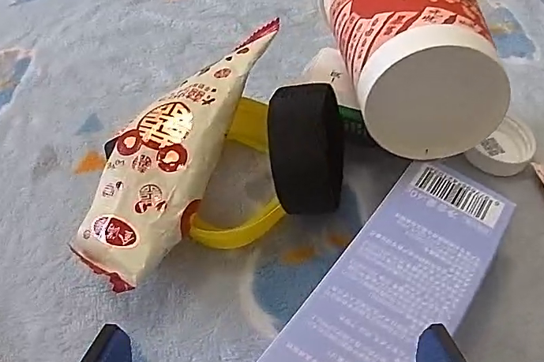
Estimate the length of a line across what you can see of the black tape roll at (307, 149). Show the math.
Actual size ≈ 4.8 cm
Edges: (302, 83), (310, 215)
Apparent size = √((310 − 302)² + (215 − 83)²) = 132 px
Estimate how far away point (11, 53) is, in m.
0.287
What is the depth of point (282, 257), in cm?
18.9
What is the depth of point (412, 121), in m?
0.160
